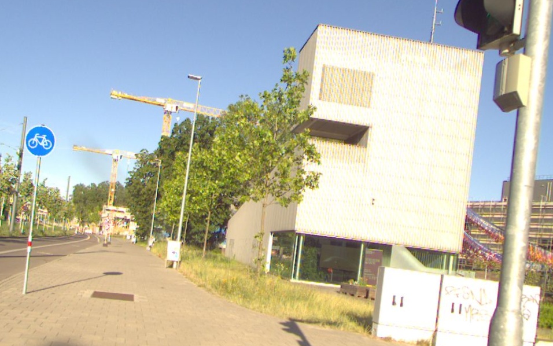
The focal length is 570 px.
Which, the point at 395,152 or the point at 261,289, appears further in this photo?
the point at 395,152

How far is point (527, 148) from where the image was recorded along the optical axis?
2828 millimetres

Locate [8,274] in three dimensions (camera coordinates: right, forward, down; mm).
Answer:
(-7636, 15523, 2762)

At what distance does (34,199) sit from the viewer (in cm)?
5351

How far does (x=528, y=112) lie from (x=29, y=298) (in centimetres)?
967

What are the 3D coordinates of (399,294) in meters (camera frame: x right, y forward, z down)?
(2.38, 11.14, 2.29)

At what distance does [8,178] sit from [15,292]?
36.1m

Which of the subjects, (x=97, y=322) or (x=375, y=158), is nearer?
(x=97, y=322)

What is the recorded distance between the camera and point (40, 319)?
817 cm

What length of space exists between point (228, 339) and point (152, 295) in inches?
197

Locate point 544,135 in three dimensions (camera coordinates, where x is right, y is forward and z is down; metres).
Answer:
(1.27, 2.88, -0.16)

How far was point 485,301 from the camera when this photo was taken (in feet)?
37.5

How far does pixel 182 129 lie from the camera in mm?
68677

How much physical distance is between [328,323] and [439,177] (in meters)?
21.9

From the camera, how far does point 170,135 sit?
68253 mm

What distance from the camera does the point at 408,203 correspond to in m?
32.0

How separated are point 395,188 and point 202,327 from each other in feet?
78.0

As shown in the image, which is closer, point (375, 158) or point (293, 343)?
point (293, 343)

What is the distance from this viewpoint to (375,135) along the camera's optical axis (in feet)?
105

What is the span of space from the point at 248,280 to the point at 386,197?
17.2 metres

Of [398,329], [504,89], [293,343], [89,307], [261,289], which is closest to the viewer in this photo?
[504,89]

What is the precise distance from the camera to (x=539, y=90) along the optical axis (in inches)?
113

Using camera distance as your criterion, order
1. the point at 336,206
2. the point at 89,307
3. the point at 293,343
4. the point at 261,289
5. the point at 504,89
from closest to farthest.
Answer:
the point at 504,89 → the point at 293,343 → the point at 89,307 → the point at 261,289 → the point at 336,206
